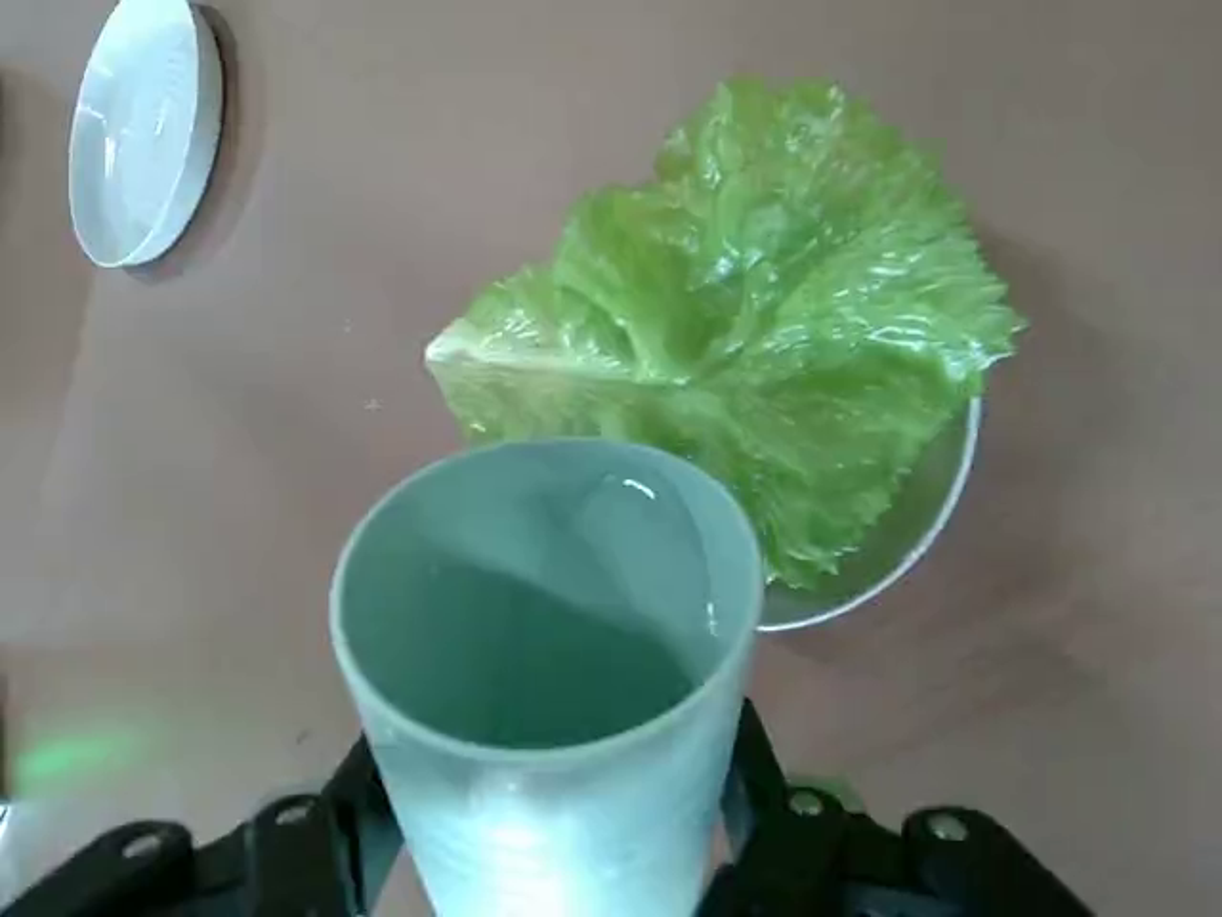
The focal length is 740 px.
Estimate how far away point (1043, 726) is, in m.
0.198
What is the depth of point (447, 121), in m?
0.335
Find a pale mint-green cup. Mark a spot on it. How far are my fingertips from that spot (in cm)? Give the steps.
Where the fingertips would meet: pixel (573, 721), depth ~ 15.6 cm
Pale mint-green cup: pixel (545, 602), depth ~ 15.9 cm
Ahead = object depth - fingertip depth = 15.9 - 15.6 = 0.3 cm
Right of the fingertips ~ -0.6 cm
Down from the fingertips ~ -2.4 cm
Total distance = sqrt(ahead**2 + right**2 + down**2) = sqrt(0.3**2 + (-0.6)**2 + (-2.4)**2) = 2.5 cm
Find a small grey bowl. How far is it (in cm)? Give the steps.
Position in the image: (902, 535)
Opposite edges: (785, 629), (972, 455)
Size in pixels = sqrt((972 - 785)**2 + (629 - 455)**2) = 255 px
True size ~ 6.2 cm
Depth = focal length * true size / size in pixels = 740 * 6.2 / 255 = 18.0 cm
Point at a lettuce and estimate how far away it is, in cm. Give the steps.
Position in the image: (778, 310)
Opposite edges: (594, 193), (894, 493)
Size in pixels = sqrt((894 - 594)**2 + (493 - 193)**2) = 424 px
True size ~ 10.8 cm
Depth = focal length * true size / size in pixels = 740 * 10.8 / 424 = 18.8 cm
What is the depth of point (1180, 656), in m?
0.182
